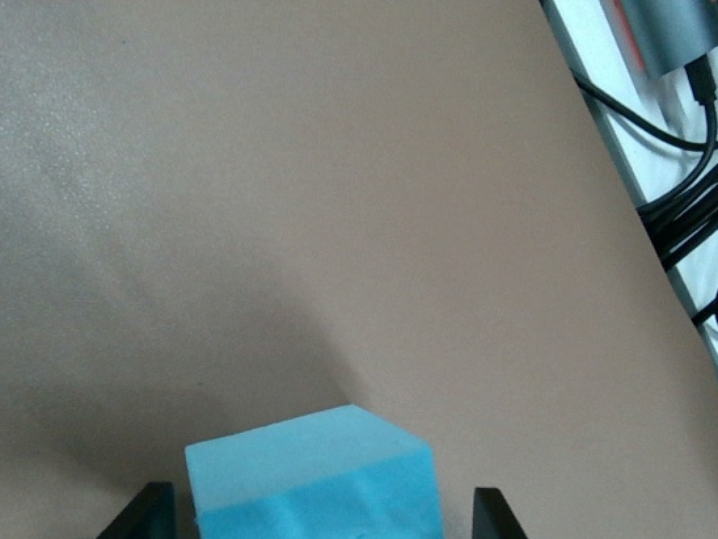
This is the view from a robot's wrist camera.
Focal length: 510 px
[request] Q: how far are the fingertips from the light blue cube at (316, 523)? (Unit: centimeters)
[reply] 4.5 cm
